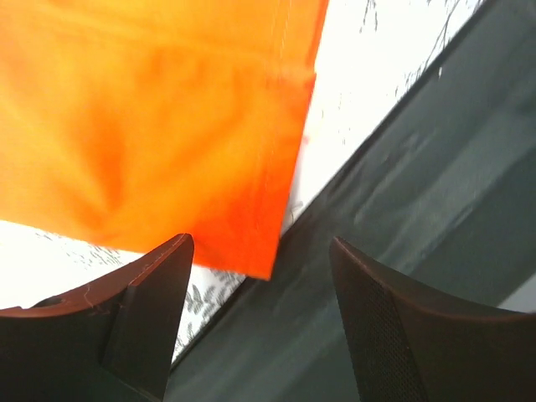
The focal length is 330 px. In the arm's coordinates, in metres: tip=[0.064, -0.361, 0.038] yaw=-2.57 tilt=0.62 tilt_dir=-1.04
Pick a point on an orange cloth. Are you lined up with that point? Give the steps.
Orange cloth: pixel (153, 113)
Spot straight below the gripper: (257, 229)
Error right in the image ≈ -0.048 m
Error up in the image ≈ 0.057 m
Image right, in the arm's axes = (cos(yaw), sin(yaw)) = (cos(-2.57), sin(-2.57)) = (-0.841, -0.541)
Image up, in the arm's axes = (-sin(yaw), cos(yaw)) = (0.541, -0.841)
Move = error right × image right + error up × image up = -0.048 × (-0.841, -0.541) + 0.057 × (0.541, -0.841) = (0.071, -0.022) m
New position = tip + move = (0.064, -0.361) + (0.071, -0.022) = (0.135, -0.383) m
Distance to move = √(0.071² + (-0.022)²) = 0.074 m
Lined up (within 0.02 m)? 0.074 ≥ 0.02, so no
